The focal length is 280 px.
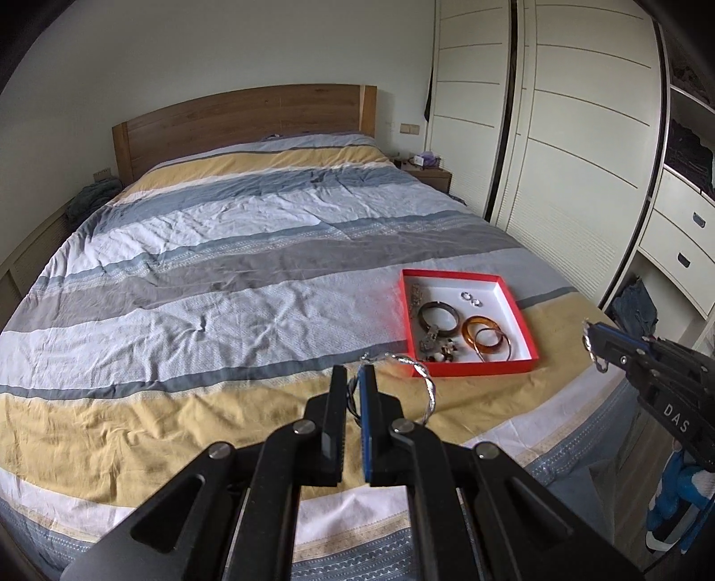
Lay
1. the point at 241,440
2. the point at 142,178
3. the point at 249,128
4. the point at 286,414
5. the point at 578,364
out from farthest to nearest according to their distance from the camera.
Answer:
the point at 249,128
the point at 142,178
the point at 578,364
the point at 286,414
the point at 241,440

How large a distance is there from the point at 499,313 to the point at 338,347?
310 mm

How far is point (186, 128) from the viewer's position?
4.183 feet

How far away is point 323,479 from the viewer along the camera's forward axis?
0.218 ft

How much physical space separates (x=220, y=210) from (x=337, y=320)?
65.6cm

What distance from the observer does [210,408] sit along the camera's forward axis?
30.1cm

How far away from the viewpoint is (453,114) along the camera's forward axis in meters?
1.555

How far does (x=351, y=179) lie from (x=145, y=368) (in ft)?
3.453

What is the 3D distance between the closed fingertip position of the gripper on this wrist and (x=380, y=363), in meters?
0.260

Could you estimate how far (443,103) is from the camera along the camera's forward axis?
5.282 ft

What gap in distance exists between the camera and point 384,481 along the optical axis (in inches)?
2.64

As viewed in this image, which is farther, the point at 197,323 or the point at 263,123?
the point at 263,123

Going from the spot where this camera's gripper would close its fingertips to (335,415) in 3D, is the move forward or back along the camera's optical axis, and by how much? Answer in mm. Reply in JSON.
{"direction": "back", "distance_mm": 45}

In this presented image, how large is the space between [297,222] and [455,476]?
74.6 centimetres

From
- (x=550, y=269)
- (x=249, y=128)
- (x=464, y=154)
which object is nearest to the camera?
(x=550, y=269)

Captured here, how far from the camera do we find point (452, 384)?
0.352 meters

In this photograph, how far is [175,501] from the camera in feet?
0.148

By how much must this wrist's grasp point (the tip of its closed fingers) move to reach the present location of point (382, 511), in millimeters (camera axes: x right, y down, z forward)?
(29, 177, 85)

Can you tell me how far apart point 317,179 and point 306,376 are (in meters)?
0.953

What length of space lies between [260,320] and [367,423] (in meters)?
0.387

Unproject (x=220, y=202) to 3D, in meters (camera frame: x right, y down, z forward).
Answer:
(-0.487, -0.359, 0.869)

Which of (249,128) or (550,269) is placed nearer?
(550,269)

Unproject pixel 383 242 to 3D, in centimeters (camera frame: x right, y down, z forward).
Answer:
(7.0, -14.1, 64.9)

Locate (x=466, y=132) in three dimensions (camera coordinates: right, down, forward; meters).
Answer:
(0.769, -1.150, 1.499)

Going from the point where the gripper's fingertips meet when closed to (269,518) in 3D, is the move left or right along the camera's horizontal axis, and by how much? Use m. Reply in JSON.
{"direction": "left", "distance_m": 0.018}

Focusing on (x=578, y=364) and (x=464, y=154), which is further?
(x=464, y=154)

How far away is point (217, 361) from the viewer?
361mm
